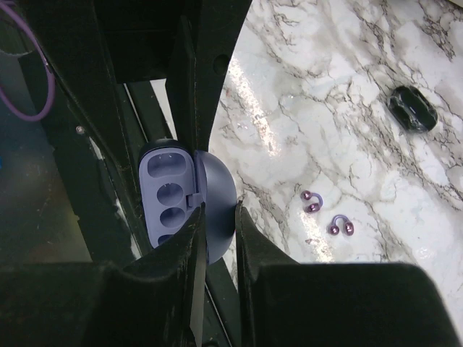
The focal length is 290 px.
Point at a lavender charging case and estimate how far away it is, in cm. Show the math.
Position in the image: (177, 181)
Edges: (142, 197), (235, 205)
Apparent size = √((235 − 142)² + (205 − 197)²) = 93 px
True size ≈ 4.6 cm
Distance = focal length × true size / apparent size = 290 × 4.6 / 93 = 14.3 cm
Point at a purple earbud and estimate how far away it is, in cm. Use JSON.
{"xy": [333, 229], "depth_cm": 35.1}
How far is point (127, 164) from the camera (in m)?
0.131
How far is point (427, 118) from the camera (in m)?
0.340
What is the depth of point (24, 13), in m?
0.081
